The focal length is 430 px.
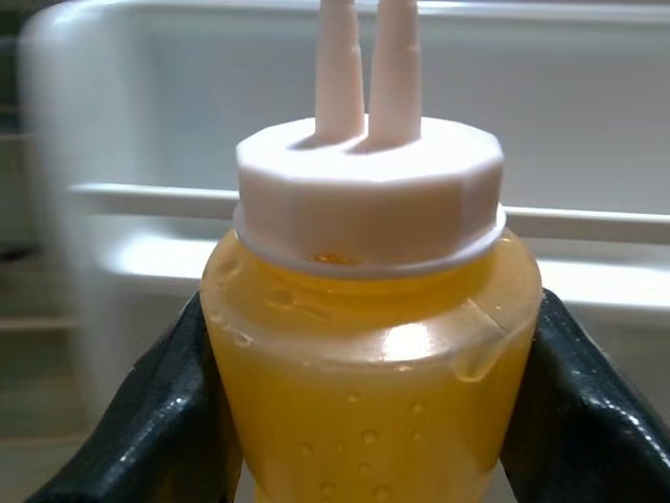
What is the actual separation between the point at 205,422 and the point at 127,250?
0.192m

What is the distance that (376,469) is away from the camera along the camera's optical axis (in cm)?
6.0

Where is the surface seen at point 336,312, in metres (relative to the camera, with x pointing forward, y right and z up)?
(0.057, 0.000, -0.009)

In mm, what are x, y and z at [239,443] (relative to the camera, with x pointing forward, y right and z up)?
(69, -16, -32)

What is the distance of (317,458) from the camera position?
0.061m

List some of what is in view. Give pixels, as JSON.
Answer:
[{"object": "yellow squeeze bottle", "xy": [372, 356]}]

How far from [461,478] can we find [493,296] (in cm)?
2.9

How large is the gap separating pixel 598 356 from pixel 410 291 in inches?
1.13

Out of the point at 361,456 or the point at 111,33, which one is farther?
the point at 111,33

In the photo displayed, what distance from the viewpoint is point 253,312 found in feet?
0.194

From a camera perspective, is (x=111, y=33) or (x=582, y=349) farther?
(x=111, y=33)

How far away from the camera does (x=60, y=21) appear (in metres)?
0.204

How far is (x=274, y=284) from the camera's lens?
60mm

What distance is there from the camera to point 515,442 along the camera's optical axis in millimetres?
68

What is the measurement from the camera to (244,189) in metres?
0.061

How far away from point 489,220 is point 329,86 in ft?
0.105

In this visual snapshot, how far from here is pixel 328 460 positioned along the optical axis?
0.060 m
